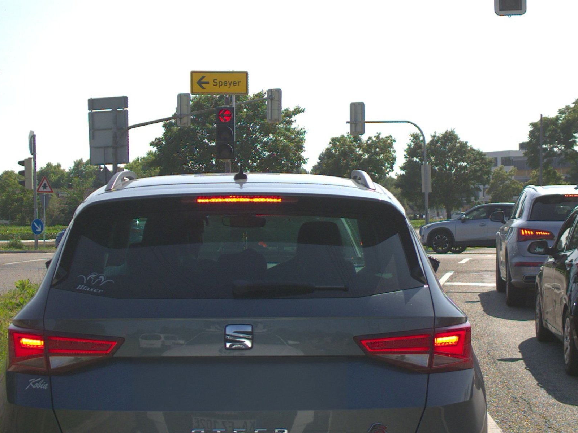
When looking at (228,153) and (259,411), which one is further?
(228,153)

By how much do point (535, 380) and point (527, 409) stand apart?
1.34m

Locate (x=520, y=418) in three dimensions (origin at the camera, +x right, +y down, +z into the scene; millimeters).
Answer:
(1590, 1377, 8548)

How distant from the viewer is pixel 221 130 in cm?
6693

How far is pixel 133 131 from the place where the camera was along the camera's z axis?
5176cm

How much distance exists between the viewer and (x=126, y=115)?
5188 centimetres

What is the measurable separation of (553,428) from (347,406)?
4504 mm

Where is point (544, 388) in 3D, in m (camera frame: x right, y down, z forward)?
(2.03, 1.36, 9.89)

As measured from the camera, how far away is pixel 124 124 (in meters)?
51.9

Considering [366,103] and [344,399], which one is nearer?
[344,399]

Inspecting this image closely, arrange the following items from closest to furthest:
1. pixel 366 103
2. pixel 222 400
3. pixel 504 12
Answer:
pixel 222 400 → pixel 504 12 → pixel 366 103

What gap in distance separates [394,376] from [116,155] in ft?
161

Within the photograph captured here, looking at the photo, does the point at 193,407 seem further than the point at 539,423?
No

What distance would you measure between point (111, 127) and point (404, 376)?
4933 cm

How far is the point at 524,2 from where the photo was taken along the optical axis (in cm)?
2484

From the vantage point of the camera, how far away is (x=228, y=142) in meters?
66.9

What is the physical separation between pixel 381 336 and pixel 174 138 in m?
66.1

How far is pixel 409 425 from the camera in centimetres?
397

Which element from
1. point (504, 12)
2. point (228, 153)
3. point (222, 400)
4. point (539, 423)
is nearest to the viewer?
point (222, 400)

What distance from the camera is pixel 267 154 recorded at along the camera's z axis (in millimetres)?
70055

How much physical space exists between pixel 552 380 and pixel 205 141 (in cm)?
5714

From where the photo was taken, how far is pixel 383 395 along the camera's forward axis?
4064mm

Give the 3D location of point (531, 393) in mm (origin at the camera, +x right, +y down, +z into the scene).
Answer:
(1861, 1346, 9535)
